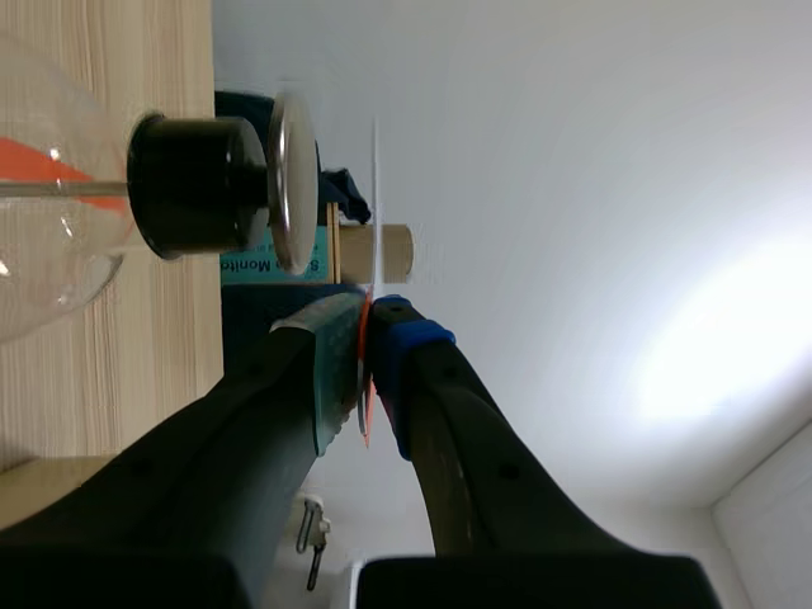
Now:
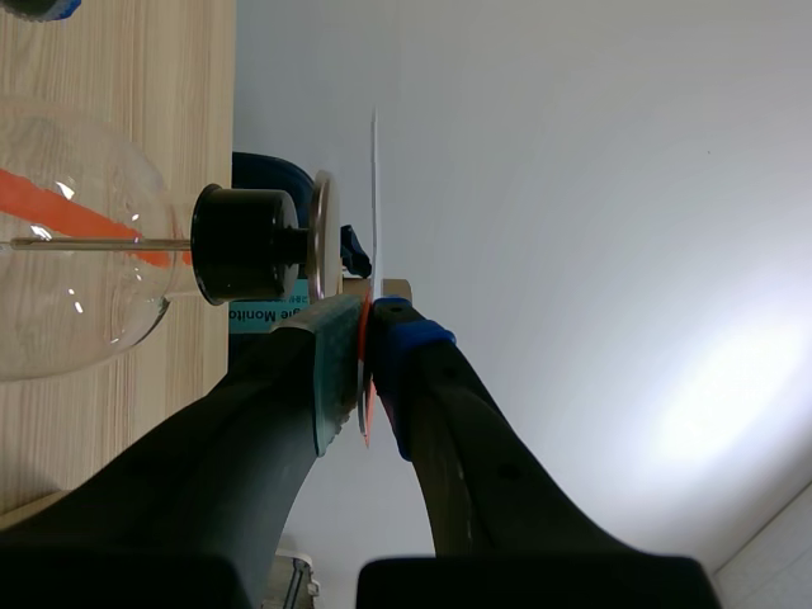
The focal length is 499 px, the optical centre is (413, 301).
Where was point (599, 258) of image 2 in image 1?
[608, 198]
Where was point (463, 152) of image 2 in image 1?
[465, 87]
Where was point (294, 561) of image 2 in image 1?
[306, 502]
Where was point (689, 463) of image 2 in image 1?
[692, 404]
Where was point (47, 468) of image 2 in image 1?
[21, 436]
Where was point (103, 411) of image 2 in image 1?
[82, 373]
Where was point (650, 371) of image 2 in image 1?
[656, 314]
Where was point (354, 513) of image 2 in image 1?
[361, 455]
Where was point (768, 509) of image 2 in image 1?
[767, 446]
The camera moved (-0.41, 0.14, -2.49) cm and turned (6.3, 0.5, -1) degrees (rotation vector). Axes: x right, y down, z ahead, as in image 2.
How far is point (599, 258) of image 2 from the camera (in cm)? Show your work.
In image 1: (608, 198)
Lens distortion: small
Without the rotation = (608, 198) rotated by (-6.3, -0.5, 1) degrees = (601, 258)
Parallax in x = 601 - 599 = 2 px, too small to triangulate
Depth by eye ≈ 113.8 cm
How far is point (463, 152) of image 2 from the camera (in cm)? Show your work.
In image 1: (465, 87)
Lens distortion: small
Without the rotation = (465, 87) rotated by (-6.3, -0.5, 1) degrees = (462, 150)
Parallax in y = 150 - 152 = -2 px, too small to triangulate
Depth by eye ≈ 98.8 cm
